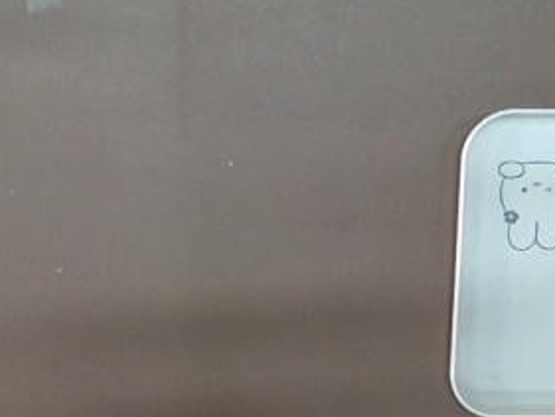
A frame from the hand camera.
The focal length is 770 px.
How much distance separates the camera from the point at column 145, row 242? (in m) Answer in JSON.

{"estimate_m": 0.536}

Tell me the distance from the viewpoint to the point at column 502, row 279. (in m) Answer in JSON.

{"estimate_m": 0.558}

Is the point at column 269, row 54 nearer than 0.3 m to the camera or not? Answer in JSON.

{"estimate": false}

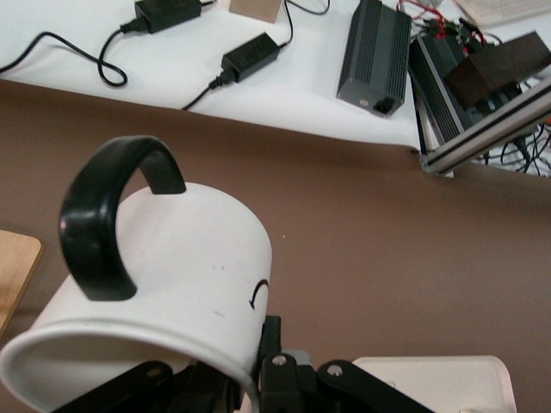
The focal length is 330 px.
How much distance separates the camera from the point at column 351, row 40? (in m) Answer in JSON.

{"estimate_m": 0.675}

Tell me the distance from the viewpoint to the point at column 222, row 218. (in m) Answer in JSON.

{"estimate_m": 0.140}

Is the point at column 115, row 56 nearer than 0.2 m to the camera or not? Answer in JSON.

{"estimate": false}

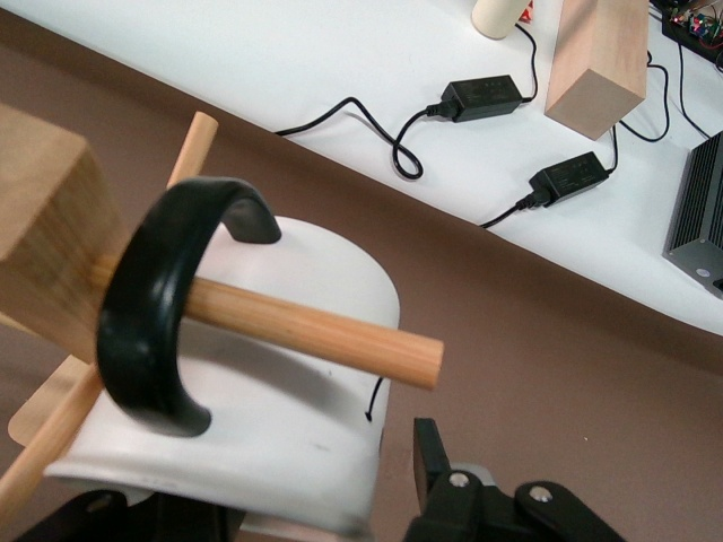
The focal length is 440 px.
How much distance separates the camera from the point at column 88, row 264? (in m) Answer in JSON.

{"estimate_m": 0.089}

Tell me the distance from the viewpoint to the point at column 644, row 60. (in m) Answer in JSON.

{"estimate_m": 0.616}

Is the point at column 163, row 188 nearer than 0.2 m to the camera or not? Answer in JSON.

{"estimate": false}

